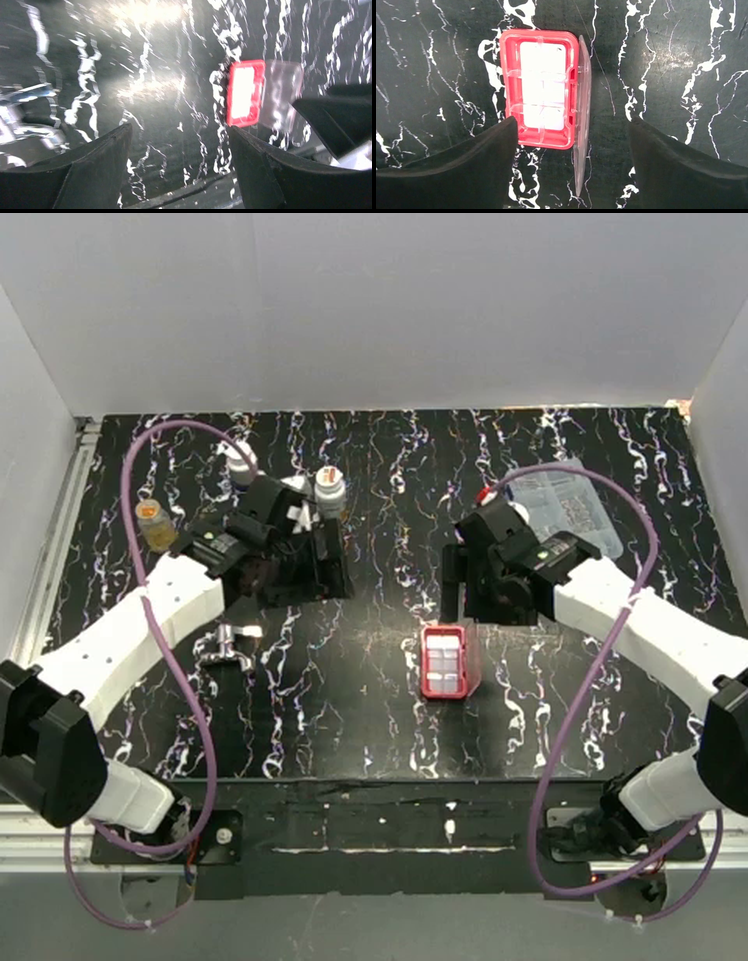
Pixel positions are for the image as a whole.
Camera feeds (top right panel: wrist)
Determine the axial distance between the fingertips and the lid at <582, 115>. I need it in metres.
0.04 metres
